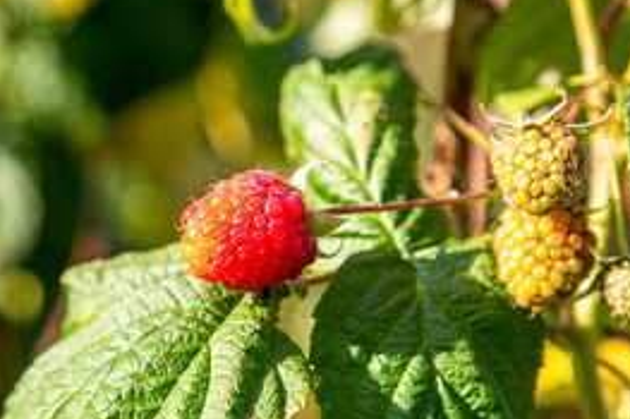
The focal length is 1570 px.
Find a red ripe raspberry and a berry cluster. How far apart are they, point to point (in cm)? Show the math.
Red ripe raspberry: at (247, 233), depth ≈ 22.6 cm
Berry cluster: at (542, 211), depth ≈ 22.2 cm
Difference in the image plane ≈ 4.2 cm
Depth difference = 22.6 − 22.2 = 0.4 cm
Distance = √(difference in the image plane² + depth difference²) = √(4.2² + 0.4²) = 4.2 cm
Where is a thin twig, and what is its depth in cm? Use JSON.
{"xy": [408, 204], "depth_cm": 23.5}
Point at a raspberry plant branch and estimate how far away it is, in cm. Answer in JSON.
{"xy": [588, 310], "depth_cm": 24.0}
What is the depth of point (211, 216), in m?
0.229
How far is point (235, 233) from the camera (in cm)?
22.6
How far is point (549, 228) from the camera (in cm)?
22.2
